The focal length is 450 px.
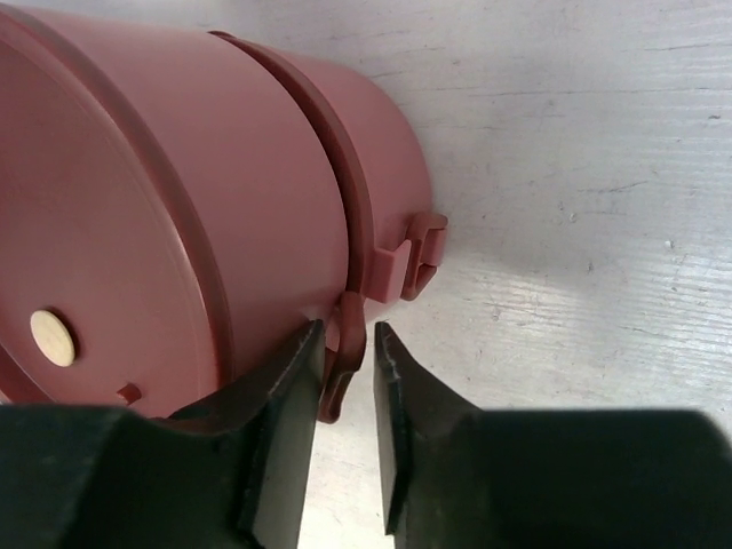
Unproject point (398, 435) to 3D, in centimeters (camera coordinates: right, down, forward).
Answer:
(0.5, 2.5, 7.3)

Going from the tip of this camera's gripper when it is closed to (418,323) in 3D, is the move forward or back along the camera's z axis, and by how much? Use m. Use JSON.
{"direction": "forward", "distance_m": 0.089}

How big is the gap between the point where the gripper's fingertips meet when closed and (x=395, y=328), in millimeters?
99

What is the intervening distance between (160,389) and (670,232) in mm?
193

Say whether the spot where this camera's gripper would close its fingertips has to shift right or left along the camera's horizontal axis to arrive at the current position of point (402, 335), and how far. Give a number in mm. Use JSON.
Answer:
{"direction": "right", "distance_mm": 26}

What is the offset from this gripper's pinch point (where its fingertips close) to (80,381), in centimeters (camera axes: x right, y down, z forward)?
(-9.4, 1.9, 0.6)

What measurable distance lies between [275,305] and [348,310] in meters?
0.030

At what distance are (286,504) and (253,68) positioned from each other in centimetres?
12.2

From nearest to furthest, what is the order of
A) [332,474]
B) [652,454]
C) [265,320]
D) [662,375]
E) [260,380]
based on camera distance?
[652,454] < [260,380] < [265,320] < [662,375] < [332,474]

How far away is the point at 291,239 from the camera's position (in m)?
0.129

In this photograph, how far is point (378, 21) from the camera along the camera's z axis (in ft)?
0.669

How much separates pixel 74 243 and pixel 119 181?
1.39 inches

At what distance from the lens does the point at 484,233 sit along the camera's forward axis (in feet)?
0.685

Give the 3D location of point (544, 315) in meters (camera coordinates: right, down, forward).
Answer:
(0.082, 0.016, 0.206)

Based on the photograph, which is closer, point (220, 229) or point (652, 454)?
point (652, 454)

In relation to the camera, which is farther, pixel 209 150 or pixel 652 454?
pixel 209 150

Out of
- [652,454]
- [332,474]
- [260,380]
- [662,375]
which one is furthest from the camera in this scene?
[332,474]

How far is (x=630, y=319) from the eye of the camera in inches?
7.46

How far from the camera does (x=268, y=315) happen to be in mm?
123

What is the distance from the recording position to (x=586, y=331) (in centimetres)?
19.9

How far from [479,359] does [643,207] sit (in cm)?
10.1

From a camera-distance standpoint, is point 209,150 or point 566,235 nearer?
point 209,150

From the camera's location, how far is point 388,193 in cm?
17.2

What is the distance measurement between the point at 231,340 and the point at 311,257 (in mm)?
38

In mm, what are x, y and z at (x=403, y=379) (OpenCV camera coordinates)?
(8, 21, 95)

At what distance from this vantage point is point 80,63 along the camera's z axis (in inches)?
3.76

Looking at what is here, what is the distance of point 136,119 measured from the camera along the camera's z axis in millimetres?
98
